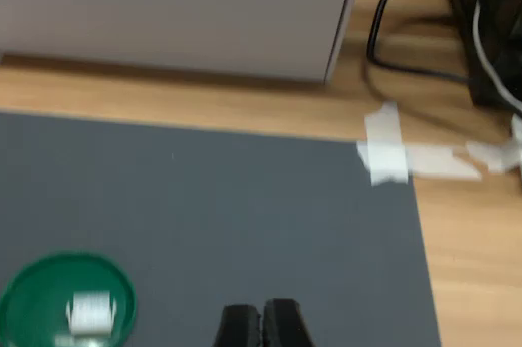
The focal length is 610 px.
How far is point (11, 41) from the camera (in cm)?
54.7
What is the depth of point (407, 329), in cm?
40.7
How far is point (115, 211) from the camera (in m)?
0.45
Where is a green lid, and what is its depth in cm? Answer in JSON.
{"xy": [65, 314], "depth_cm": 39.6}
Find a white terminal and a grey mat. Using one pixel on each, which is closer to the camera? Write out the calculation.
White terminal: pixel (89, 312), depth ≈ 39.4 cm
Grey mat: pixel (242, 213), depth ≈ 45.9 cm
Depths: 39.4 < 45.9
Answer: white terminal
